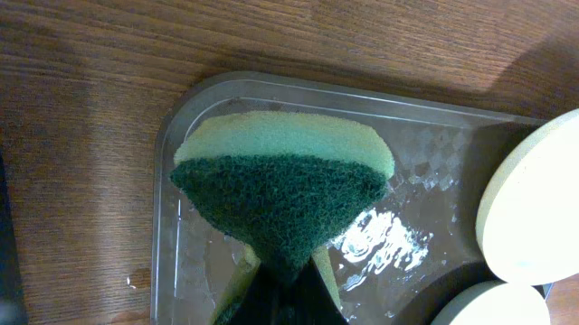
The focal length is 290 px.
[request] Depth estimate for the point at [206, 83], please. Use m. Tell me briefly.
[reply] 0.165 m or so.
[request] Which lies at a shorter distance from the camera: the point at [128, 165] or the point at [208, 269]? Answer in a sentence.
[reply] It's the point at [128, 165].
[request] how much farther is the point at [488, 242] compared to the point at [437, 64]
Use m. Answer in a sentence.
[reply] It's 0.055 m deeper.
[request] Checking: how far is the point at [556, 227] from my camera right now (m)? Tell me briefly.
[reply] About 0.308 m.
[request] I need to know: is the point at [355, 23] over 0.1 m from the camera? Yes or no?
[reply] yes
